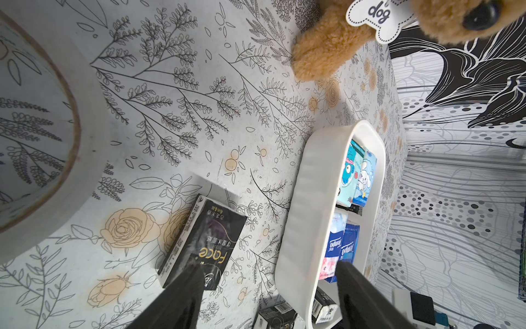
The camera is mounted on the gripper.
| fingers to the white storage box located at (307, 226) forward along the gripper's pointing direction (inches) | 4 |
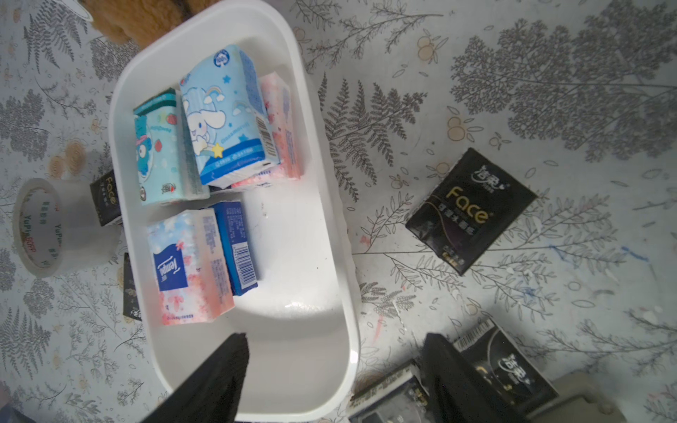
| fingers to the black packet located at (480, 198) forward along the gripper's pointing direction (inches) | 3 |
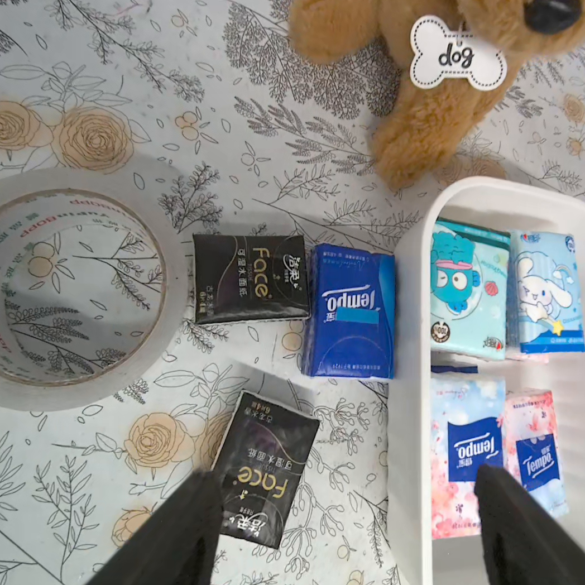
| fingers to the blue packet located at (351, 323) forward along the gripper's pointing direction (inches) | 5 |
